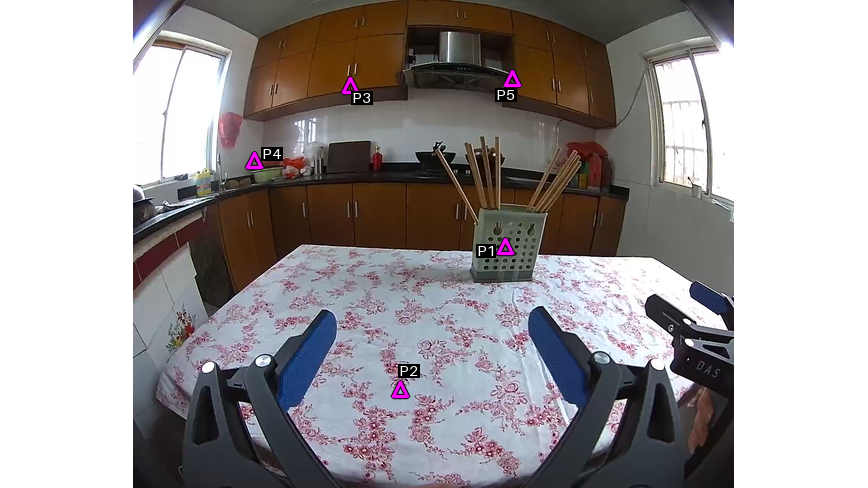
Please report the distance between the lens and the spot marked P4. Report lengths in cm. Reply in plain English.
The distance from the camera to the spot marked P4 is 159 cm.

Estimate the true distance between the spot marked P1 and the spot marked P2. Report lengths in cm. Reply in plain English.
The spot marked P2 lies at a distance from the spot marked P1 of about 30 cm.

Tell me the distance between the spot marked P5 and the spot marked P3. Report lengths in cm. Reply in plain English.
The segment joining the spot marked P5 and the spot marked P3 has a length of 128 cm.

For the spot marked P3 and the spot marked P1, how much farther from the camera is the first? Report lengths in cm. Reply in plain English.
The range offset of the spot marked P3 beyond the spot marked P1 is 100 cm.

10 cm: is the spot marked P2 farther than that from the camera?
Yep

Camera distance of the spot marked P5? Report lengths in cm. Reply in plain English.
In this image, the depth of the spot marked P5 is roughly 142 cm.

